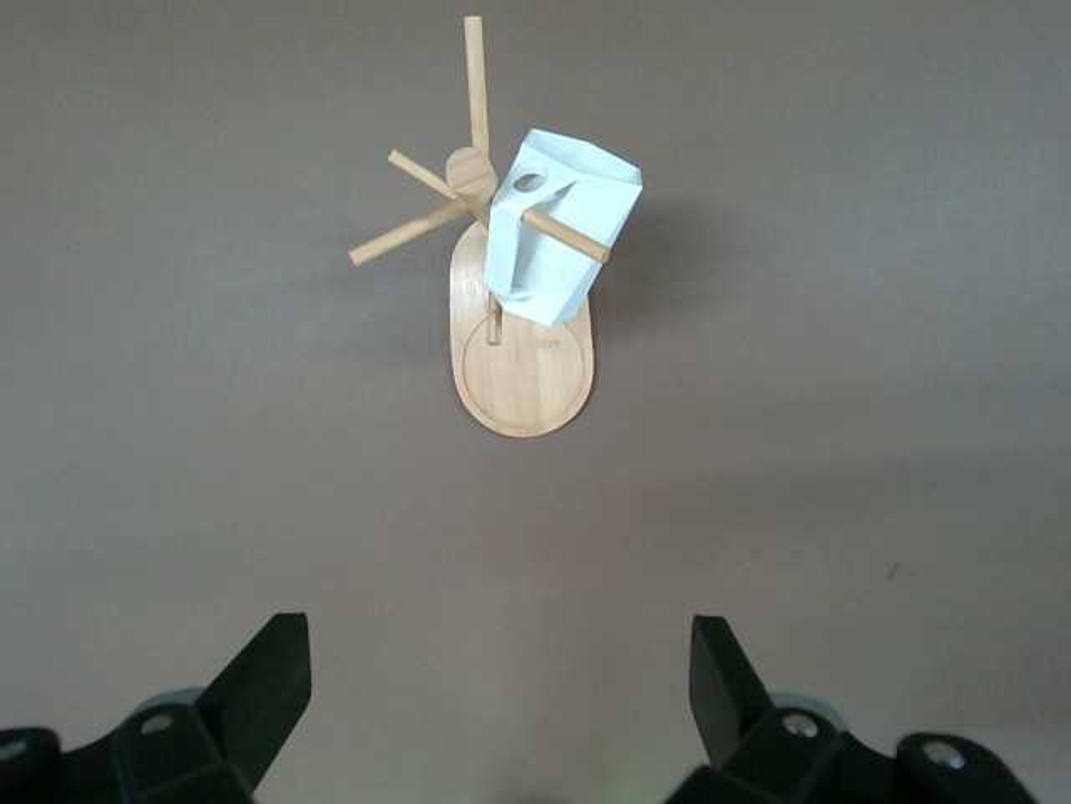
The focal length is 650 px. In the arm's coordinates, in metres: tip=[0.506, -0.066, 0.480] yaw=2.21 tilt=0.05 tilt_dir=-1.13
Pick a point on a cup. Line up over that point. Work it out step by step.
Cup: pixel (574, 173)
Where the gripper would land: (555, 433)
Error right in the picture ≈ 0.022 m
Error up in the picture ≈ 0.177 m
Picture right, in the arm's axes = (cos(yaw), sin(yaw)) = (cos(2.21), sin(2.21)) = (-0.597, 0.803)
Picture up, in the arm's axes = (-sin(yaw), cos(yaw)) = (-0.803, -0.597)
Move = error right · picture right + error up · picture up = 0.022 · (-0.597, 0.803) + 0.177 · (-0.803, -0.597) = (-0.155, -0.088) m
Target = tip + move = (0.506, -0.066) + (-0.155, -0.088) = (0.351, -0.154) m
Length of the move = √((-0.155)² + (-0.088)²) = 0.178 m
Lined up before moving (within 0.02 m)? 0.178 ≥ 0.02, so no
